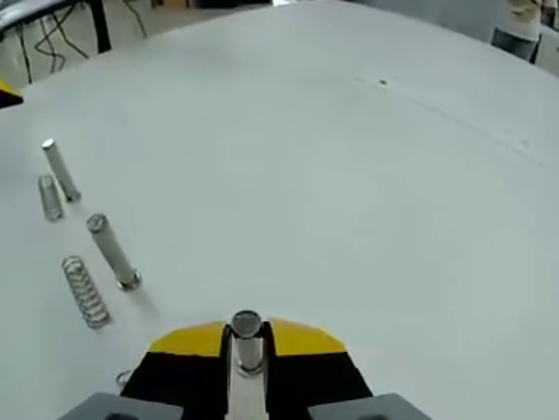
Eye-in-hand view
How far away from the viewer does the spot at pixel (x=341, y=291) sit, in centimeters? 19.0 cm.
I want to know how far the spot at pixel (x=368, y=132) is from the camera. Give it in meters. 0.318 m.
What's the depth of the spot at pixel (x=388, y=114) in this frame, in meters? 0.350 m.
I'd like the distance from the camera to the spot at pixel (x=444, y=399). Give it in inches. 5.4 in.
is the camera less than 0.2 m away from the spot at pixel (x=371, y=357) Yep.
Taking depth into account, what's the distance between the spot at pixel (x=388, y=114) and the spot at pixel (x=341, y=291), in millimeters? 243 mm.
